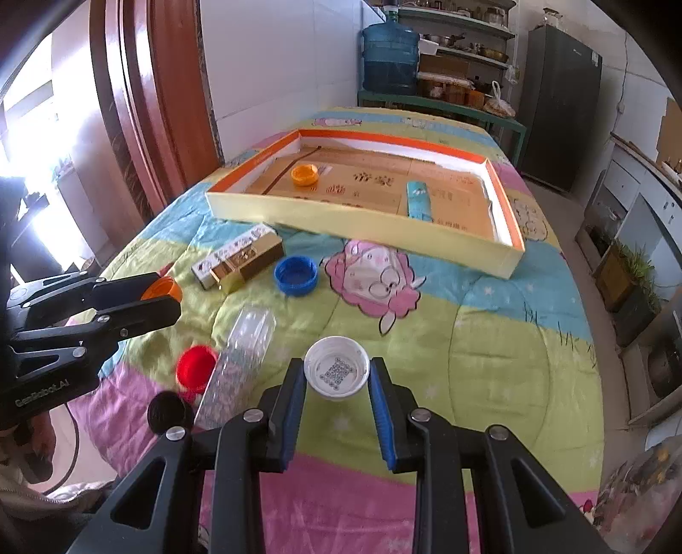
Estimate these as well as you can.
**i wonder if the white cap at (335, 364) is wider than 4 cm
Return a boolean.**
False

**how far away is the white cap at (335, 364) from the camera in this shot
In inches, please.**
Roughly 4.7 in from the viewpoint.

